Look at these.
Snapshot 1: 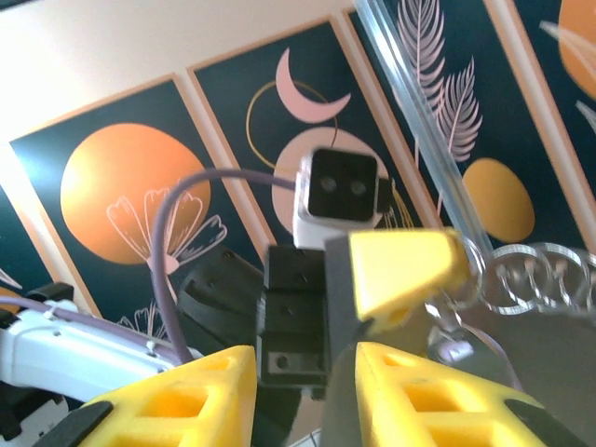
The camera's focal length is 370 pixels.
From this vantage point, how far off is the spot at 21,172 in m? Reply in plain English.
The estimated depth of the spot at 21,172 from the camera is 0.640 m.
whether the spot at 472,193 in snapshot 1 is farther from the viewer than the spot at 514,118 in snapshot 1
Yes.
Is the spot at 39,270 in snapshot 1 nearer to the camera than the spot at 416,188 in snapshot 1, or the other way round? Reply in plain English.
Between the spot at 416,188 in snapshot 1 and the spot at 39,270 in snapshot 1, the one that comes first in depth is the spot at 39,270 in snapshot 1.
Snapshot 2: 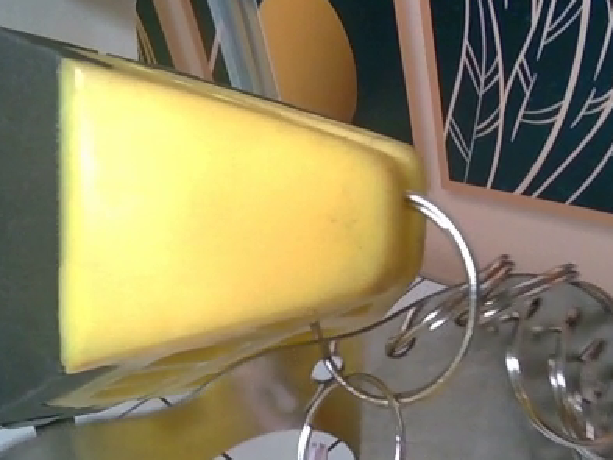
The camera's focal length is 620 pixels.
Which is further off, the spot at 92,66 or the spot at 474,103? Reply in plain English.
Of the spot at 92,66 and the spot at 474,103, the one sitting further away is the spot at 474,103.
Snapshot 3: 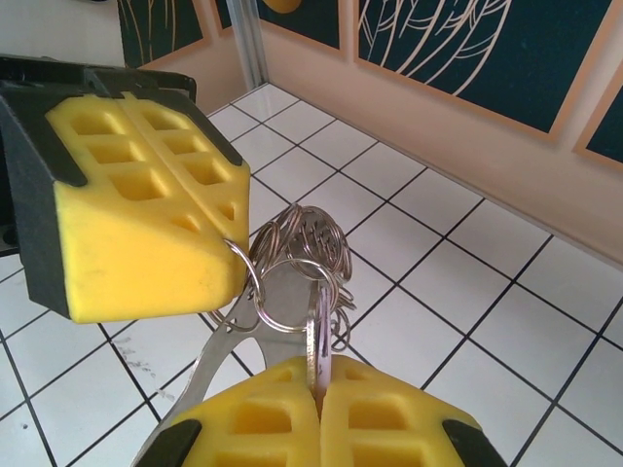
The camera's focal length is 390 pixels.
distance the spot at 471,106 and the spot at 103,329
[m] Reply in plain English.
Measured in 3D, the distance from the spot at 471,106 to the spot at 103,329 is 0.559 m.
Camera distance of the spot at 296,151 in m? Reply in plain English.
Seen from the camera, the spot at 296,151 lies at a depth of 0.657 m.
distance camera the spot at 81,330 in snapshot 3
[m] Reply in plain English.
From where the picture was taken, the spot at 81,330 in snapshot 3 is about 0.477 m away.
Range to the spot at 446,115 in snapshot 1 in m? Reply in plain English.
The distance from the camera to the spot at 446,115 in snapshot 1 is 0.742 m.
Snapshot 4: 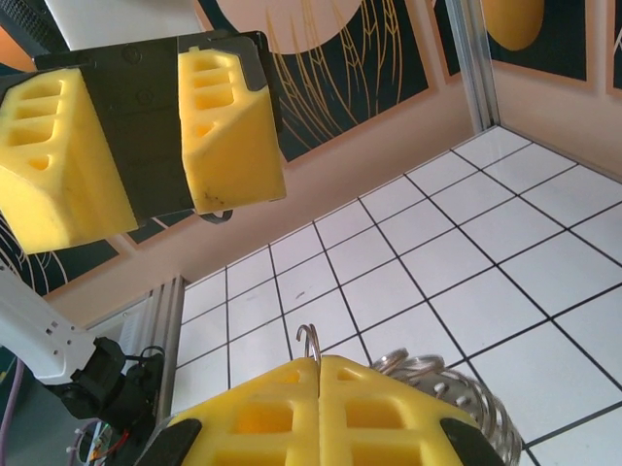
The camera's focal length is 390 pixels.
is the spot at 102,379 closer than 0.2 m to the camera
No.
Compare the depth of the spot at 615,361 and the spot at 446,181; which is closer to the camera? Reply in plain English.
Looking at the spot at 615,361 and the spot at 446,181, the camera sits closer to the spot at 615,361.
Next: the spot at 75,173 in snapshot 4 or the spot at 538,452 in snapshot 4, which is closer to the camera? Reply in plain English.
In the depth comparison of the spot at 75,173 in snapshot 4 and the spot at 538,452 in snapshot 4, the closer one is the spot at 75,173 in snapshot 4.
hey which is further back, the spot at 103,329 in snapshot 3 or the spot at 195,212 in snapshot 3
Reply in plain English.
Between the spot at 195,212 in snapshot 3 and the spot at 103,329 in snapshot 3, the one that lies farther from the camera is the spot at 103,329 in snapshot 3.
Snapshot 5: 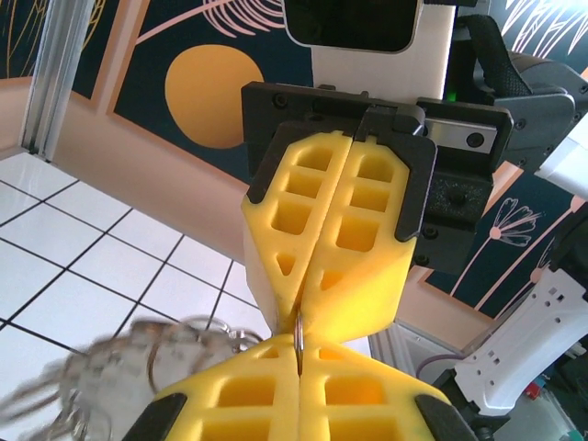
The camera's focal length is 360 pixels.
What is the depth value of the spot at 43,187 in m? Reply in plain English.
The distance between the camera and the spot at 43,187 comes out to 0.563 m.
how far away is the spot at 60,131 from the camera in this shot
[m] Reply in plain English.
The spot at 60,131 lies at roughly 0.671 m from the camera.
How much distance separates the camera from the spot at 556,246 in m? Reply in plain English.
Measured from the camera, the spot at 556,246 is 0.390 m away.
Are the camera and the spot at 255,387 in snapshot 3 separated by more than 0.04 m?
Yes.
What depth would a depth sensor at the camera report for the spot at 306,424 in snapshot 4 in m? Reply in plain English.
The range from the camera to the spot at 306,424 in snapshot 4 is 0.062 m.
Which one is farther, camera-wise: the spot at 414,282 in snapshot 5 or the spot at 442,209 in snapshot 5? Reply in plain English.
Out of the spot at 414,282 in snapshot 5 and the spot at 442,209 in snapshot 5, the one further from the camera is the spot at 414,282 in snapshot 5.
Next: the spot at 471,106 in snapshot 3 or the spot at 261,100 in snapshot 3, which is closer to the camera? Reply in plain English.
Of the spot at 471,106 in snapshot 3 and the spot at 261,100 in snapshot 3, the one in front from the camera's view is the spot at 471,106 in snapshot 3.
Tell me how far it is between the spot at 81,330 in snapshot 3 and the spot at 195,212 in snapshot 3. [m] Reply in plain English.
Going straight from the spot at 81,330 in snapshot 3 to the spot at 195,212 in snapshot 3 covers 0.484 m.
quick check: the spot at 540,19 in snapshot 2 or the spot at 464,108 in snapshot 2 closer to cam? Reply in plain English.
Of the spot at 540,19 in snapshot 2 and the spot at 464,108 in snapshot 2, the shallower in depth is the spot at 540,19 in snapshot 2.
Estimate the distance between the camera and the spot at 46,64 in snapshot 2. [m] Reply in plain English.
The spot at 46,64 in snapshot 2 has a depth from the camera of 0.071 m.
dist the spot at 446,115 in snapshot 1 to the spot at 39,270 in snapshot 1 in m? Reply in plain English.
The segment joining the spot at 446,115 in snapshot 1 and the spot at 39,270 in snapshot 1 has a length of 0.823 m.
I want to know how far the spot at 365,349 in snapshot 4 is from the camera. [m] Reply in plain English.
Looking through the camera, the spot at 365,349 in snapshot 4 is about 0.492 m away.
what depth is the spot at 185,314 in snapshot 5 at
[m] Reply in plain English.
The distance between the camera and the spot at 185,314 in snapshot 5 comes out to 0.513 m.
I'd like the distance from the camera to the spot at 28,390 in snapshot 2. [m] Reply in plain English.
Looking through the camera, the spot at 28,390 in snapshot 2 is about 0.074 m away.
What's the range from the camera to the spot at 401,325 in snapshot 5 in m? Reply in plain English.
The spot at 401,325 in snapshot 5 sits 0.799 m from the camera.
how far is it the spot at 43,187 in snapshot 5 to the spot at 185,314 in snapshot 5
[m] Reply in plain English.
Between the spot at 43,187 in snapshot 5 and the spot at 185,314 in snapshot 5, the distance is 0.305 m.
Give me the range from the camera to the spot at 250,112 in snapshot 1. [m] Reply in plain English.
The camera sees the spot at 250,112 in snapshot 1 at a depth of 0.732 m.
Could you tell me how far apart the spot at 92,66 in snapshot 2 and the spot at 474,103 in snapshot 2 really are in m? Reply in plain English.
distance from the spot at 92,66 in snapshot 2 to the spot at 474,103 in snapshot 2 is roughly 0.540 m
